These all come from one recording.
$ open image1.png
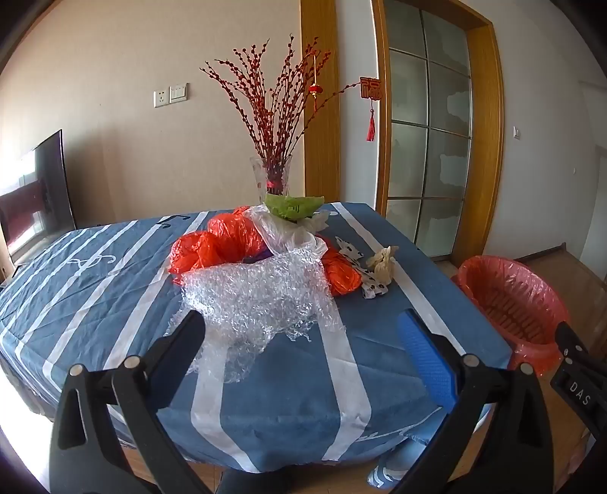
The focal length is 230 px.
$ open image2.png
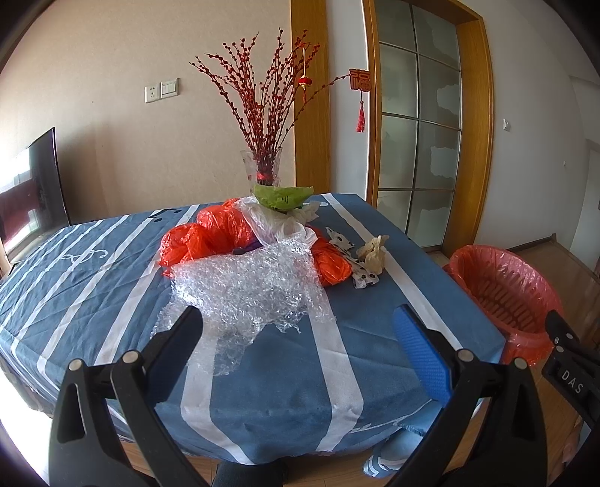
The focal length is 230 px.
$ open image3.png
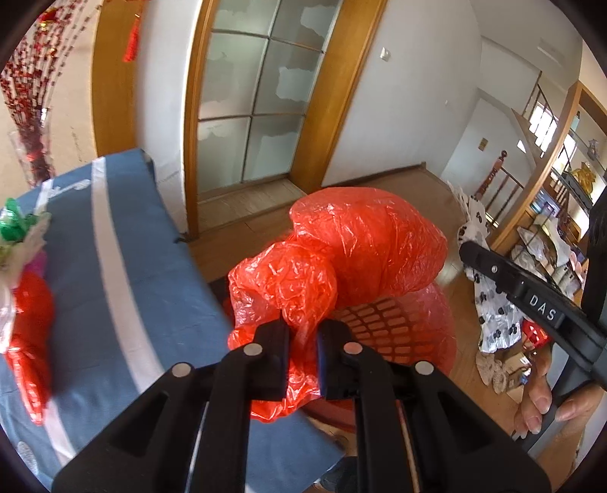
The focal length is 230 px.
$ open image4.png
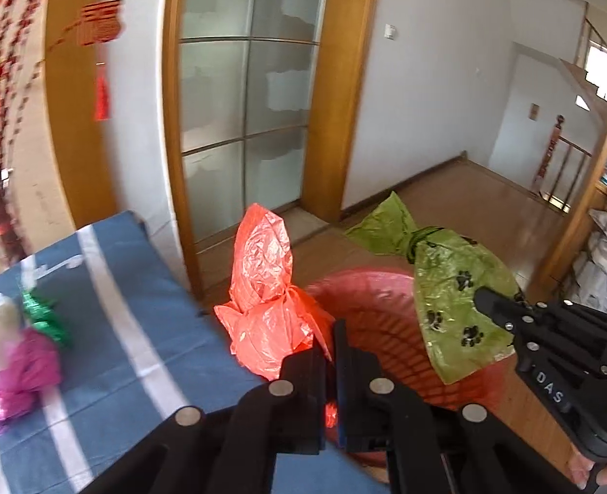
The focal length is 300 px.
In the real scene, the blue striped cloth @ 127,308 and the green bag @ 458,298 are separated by 35.5 cm, point to point.
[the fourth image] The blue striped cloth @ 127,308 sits 31.9 cm from the camera.
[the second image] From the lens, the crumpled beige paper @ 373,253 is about 32.2 cm away.
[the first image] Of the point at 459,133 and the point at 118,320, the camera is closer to the point at 118,320.
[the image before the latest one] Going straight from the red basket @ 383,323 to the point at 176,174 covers 93.7 cm.
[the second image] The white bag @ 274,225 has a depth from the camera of 33.4 cm.
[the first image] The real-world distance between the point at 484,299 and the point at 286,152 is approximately 67.0 cm.
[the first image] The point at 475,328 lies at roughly 22.7 cm from the camera.
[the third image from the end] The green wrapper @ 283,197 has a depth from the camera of 32.1 cm.
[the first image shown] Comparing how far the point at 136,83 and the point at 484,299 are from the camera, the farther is the point at 136,83.
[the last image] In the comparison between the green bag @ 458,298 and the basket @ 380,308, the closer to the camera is the green bag.
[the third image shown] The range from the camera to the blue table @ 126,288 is 17.9 cm.
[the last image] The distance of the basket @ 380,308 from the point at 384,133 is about 160.9 cm.
